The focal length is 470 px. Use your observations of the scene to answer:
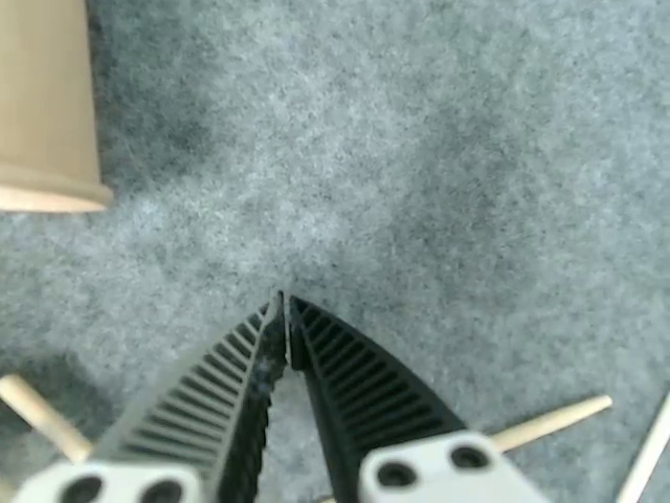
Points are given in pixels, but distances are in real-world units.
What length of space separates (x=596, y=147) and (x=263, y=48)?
105 millimetres

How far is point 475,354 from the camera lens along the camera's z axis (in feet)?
0.494

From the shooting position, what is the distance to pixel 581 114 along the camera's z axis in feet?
0.477

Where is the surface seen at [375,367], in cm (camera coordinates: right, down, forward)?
(0.8, 2.4, 9.7)

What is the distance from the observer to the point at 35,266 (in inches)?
4.65

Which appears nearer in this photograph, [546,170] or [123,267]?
[123,267]

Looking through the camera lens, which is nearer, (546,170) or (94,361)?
(94,361)

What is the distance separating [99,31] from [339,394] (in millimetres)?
101

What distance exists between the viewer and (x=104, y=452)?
2.96 inches

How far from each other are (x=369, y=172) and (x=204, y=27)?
56 mm

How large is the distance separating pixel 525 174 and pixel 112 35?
0.119 m

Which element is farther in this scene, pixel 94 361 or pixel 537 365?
pixel 537 365

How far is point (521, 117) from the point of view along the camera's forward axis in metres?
0.141

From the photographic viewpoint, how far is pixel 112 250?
0.398 feet

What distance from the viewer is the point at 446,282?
0.472ft

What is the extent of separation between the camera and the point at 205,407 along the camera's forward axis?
86mm

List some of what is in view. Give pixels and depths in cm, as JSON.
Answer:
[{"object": "paper cup", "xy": [42, 105], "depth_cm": 7.1}]

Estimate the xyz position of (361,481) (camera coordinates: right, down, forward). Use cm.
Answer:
(0.4, 3.4, 7.1)
